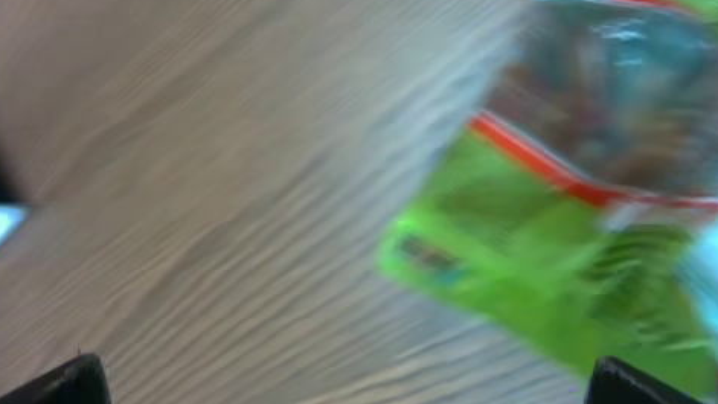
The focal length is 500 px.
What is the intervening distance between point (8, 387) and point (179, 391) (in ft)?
0.58

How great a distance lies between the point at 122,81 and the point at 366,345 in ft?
0.74

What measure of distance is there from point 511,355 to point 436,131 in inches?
4.75

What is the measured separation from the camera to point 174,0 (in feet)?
0.96

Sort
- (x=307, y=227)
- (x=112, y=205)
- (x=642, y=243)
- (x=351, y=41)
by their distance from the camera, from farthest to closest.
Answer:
1. (x=112, y=205)
2. (x=307, y=227)
3. (x=351, y=41)
4. (x=642, y=243)

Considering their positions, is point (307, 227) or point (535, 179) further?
point (307, 227)

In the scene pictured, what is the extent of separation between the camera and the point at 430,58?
0.25 meters

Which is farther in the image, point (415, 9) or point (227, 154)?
point (227, 154)

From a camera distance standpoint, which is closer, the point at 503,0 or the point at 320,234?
the point at 503,0

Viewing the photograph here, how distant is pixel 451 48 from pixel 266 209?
0.14m

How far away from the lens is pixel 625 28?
0.21 meters

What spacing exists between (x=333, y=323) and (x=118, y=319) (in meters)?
0.17

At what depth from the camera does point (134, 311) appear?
33.5 cm

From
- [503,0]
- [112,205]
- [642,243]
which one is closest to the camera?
[642,243]

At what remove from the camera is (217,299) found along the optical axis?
31.0cm

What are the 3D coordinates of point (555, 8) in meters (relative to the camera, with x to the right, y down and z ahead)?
(0.089, -0.088, 0.225)

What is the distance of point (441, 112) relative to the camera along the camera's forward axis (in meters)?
0.25

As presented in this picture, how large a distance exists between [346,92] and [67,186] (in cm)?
21.8

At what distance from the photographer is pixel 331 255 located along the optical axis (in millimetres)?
281

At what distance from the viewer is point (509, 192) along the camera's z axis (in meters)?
0.21

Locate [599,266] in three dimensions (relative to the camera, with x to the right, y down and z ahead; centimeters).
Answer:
(9.5, 2.5, 19.8)

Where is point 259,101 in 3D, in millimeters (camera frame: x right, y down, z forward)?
(-57, -58, 282)

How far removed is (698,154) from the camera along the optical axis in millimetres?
204
